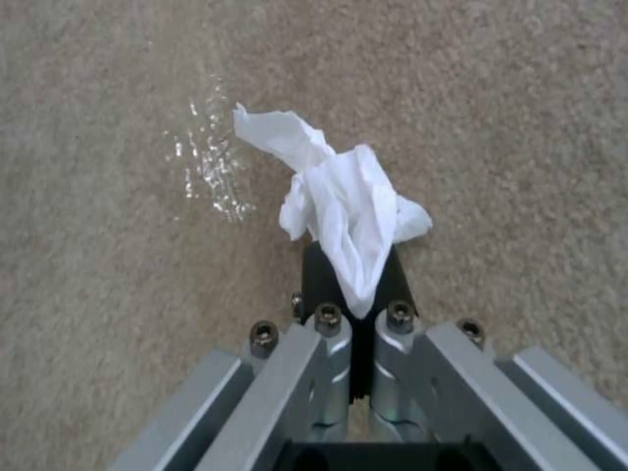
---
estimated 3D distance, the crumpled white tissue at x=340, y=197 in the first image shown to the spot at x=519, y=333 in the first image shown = 7.4 cm
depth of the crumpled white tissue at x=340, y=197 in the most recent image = 11.8 cm
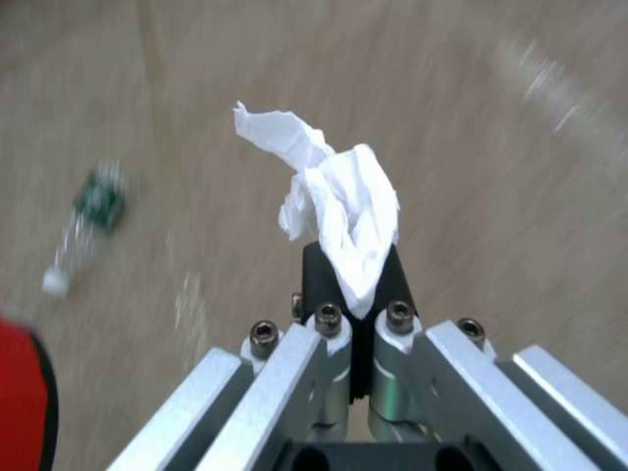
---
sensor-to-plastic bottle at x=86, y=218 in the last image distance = 51.2 cm
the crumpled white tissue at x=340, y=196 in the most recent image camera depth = 12.2 cm
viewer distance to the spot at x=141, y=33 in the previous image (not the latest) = 18.8 cm
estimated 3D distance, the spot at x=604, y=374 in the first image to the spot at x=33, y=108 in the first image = 30.6 cm
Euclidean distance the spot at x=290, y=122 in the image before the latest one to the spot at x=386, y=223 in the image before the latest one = 5.5 cm
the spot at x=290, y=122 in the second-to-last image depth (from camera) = 13.7 cm
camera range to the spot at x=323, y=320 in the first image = 9.1 cm
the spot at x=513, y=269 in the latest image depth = 31.7 cm
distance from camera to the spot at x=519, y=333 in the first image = 11.3 cm
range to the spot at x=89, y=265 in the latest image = 49.9 cm
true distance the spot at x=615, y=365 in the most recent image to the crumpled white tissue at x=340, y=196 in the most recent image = 29.7 cm
